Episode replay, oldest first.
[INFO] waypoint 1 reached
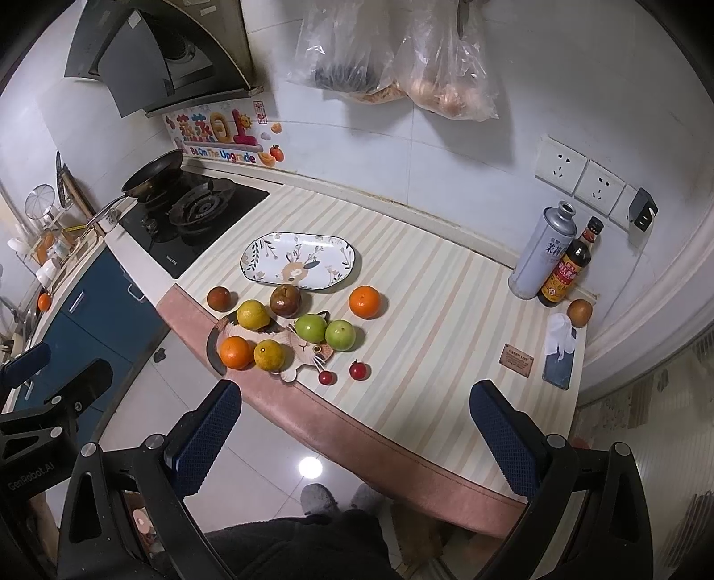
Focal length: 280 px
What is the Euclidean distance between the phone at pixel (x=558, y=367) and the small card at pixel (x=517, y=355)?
10.2 centimetres

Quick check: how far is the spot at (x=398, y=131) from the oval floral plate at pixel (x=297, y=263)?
38.1 centimetres

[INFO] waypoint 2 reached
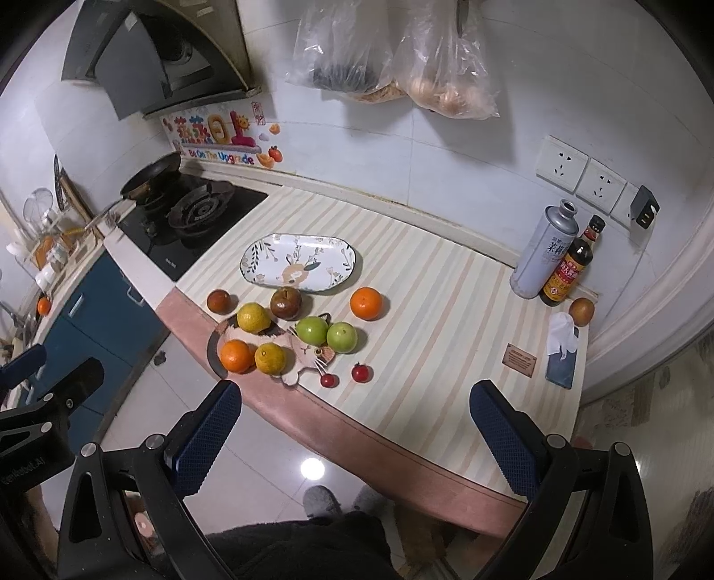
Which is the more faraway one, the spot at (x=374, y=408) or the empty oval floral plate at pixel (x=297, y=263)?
the empty oval floral plate at pixel (x=297, y=263)

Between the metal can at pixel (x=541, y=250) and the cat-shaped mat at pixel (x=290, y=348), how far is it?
52.9 centimetres

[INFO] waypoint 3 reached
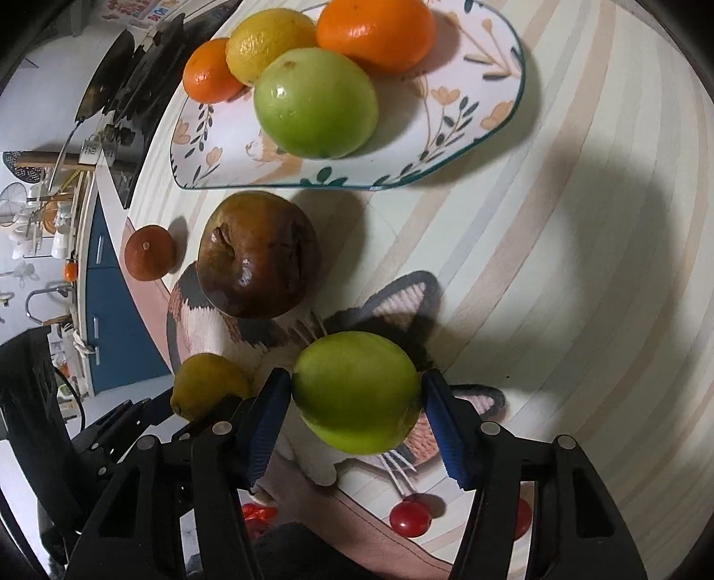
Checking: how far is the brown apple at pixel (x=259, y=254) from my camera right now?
9.8 centimetres

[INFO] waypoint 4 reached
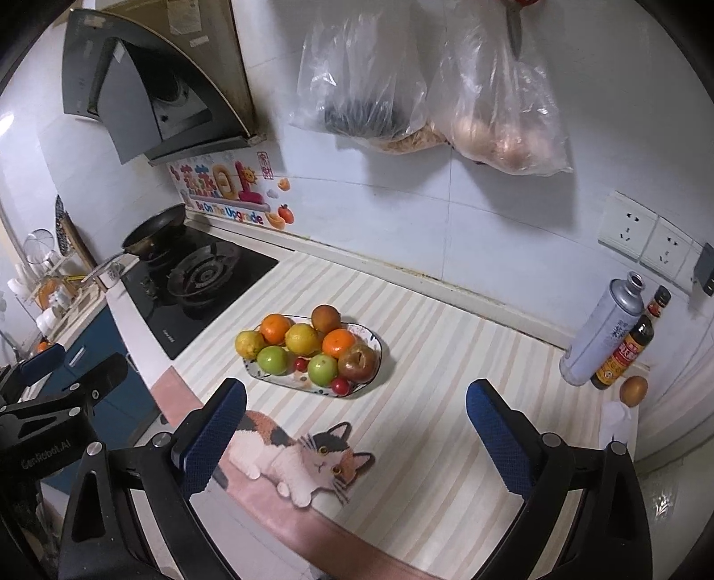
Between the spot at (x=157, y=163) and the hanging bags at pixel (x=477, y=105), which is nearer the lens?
the hanging bags at pixel (x=477, y=105)

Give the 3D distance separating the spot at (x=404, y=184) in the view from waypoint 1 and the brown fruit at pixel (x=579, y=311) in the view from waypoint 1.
51.5 centimetres

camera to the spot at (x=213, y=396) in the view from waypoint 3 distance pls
14.4 centimetres

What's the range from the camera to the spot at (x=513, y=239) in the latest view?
40.5 centimetres

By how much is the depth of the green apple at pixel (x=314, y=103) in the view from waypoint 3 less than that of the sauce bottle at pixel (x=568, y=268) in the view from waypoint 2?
35.6 centimetres

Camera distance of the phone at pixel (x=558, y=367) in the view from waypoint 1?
44.5 centimetres

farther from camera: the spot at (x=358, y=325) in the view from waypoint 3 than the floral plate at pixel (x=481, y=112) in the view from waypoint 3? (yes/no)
yes

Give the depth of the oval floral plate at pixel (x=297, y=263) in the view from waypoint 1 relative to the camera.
63.5 centimetres

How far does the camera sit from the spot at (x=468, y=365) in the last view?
47.4 centimetres

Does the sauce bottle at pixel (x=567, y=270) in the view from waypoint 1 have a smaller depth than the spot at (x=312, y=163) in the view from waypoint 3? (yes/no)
no

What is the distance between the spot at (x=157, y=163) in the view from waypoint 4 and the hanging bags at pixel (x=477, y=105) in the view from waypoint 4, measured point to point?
115.4 centimetres

